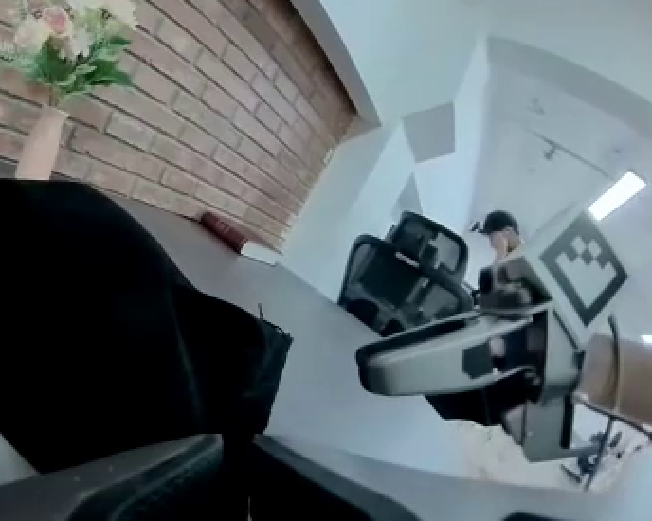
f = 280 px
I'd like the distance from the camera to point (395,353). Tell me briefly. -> 179 mm.
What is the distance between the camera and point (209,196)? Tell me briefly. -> About 797 mm from the camera.
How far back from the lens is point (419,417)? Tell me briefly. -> Approximately 392 mm.
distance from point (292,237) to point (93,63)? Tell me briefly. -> Looks like 980 mm.
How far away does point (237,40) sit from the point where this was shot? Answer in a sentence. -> That's 630 mm.
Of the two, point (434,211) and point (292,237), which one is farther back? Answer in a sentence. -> Point (434,211) sits farther back.
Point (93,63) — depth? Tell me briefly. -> Somewhere near 283 mm.
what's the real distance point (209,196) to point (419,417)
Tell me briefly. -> approx 760 mm
